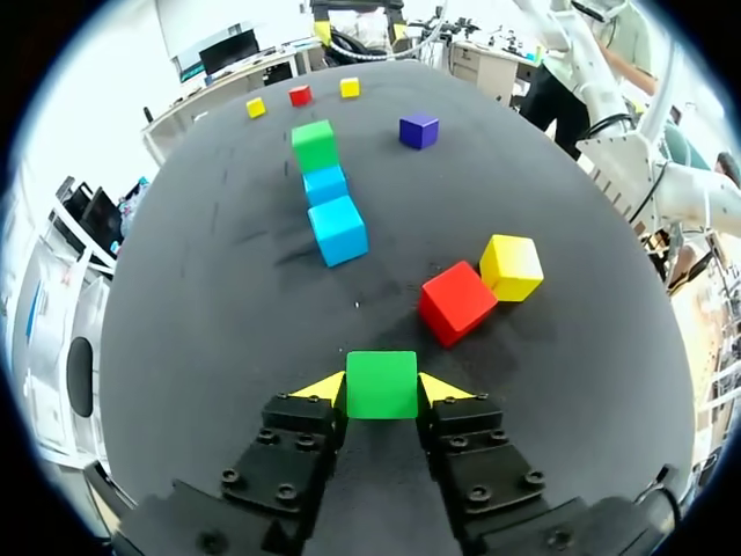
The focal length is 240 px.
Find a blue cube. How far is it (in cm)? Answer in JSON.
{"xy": [338, 225], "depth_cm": 14.2}
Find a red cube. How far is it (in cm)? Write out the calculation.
Pixel: (456, 300)
Opposite edges: (436, 277), (474, 327)
Apparent span = √((474 - 436)² + (327 - 277)²) = 63 px
Physical span ≈ 3.2 cm
Depth = focal length × physical span / apparent span = 240 × 3.2 / 63 = 12.2 cm
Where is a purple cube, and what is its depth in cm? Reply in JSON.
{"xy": [418, 130], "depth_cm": 20.9}
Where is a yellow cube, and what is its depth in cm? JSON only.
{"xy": [511, 265], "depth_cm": 12.3}
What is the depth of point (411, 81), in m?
0.372
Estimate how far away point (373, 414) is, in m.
0.090
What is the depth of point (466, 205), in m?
0.187
